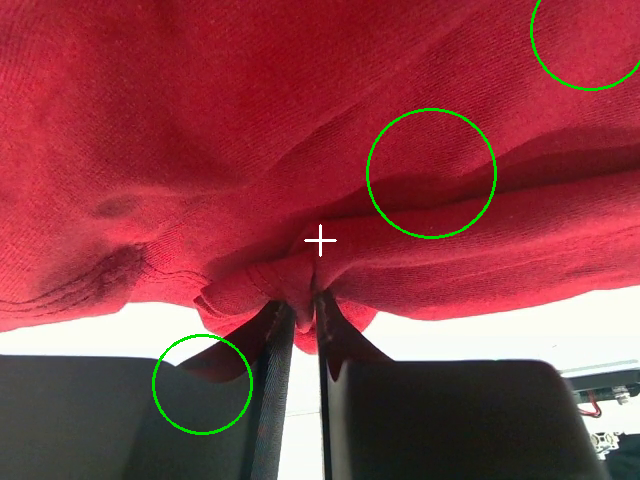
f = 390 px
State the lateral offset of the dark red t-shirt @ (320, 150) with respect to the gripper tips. 6mm right
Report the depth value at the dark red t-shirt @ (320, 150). 95mm
